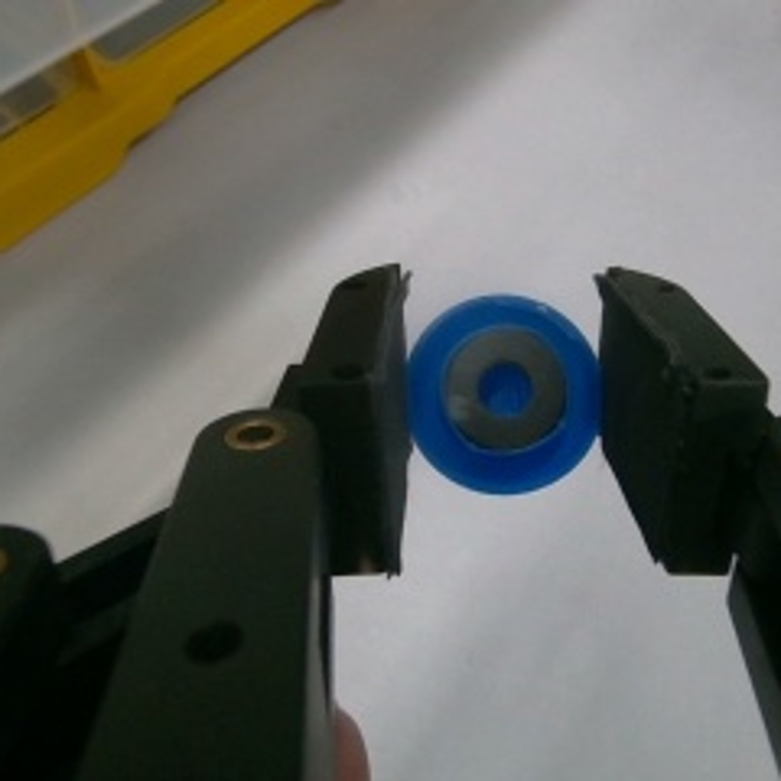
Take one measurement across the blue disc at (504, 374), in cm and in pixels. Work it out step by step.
Actual span ≈ 3.1 cm
Endpoints: (504, 297), (504, 493)
Apparent span = 493 - 297 = 196 px
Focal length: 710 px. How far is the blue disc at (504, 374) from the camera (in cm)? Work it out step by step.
Depth = focal length × actual span / apparent span = 710 × 3.1 / 196 = 11.2 cm
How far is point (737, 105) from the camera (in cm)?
31.2
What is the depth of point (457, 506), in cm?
21.9
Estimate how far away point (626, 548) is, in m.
0.221
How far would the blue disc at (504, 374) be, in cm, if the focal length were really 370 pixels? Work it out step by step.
Depth = focal length × actual span / apparent span = 370 × 3.1 / 196 = 5.9 cm
